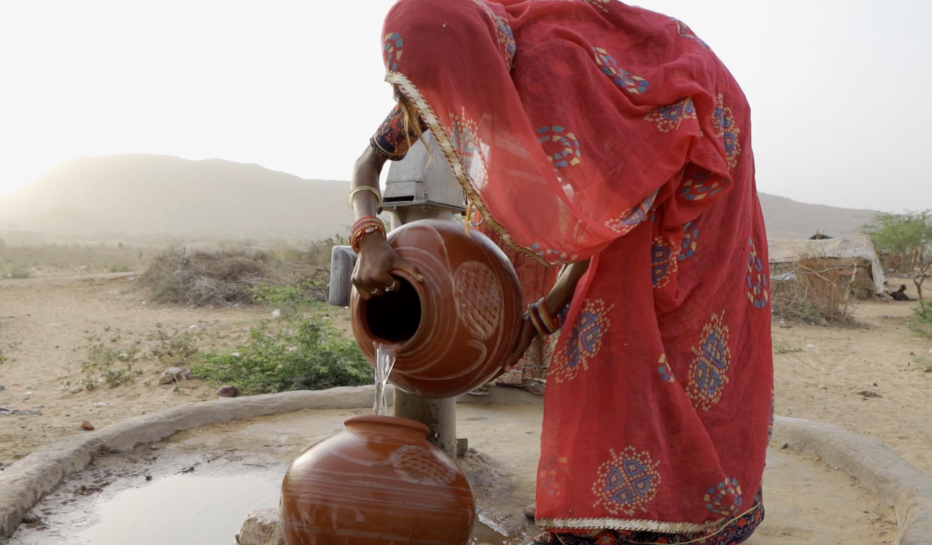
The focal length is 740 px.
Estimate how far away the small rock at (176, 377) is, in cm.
622.7
